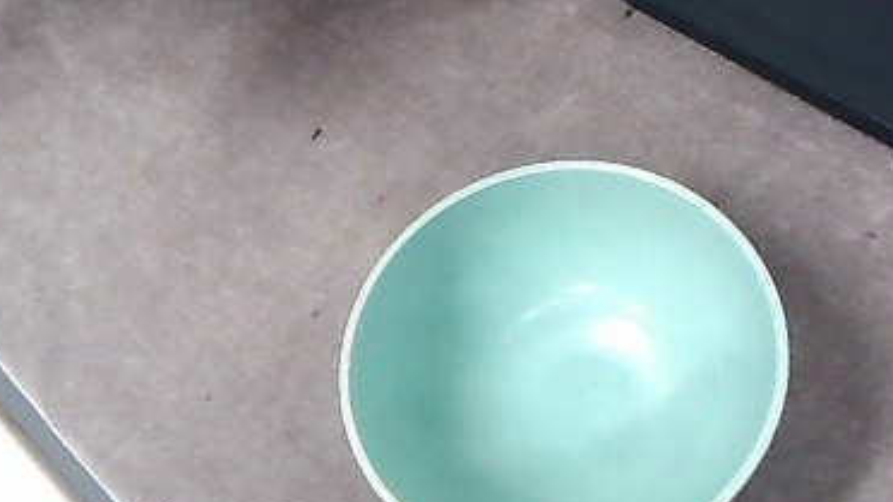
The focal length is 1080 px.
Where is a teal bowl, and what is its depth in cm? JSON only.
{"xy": [567, 342], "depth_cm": 34.9}
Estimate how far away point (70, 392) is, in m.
0.415
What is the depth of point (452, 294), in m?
0.339
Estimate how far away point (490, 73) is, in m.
0.402
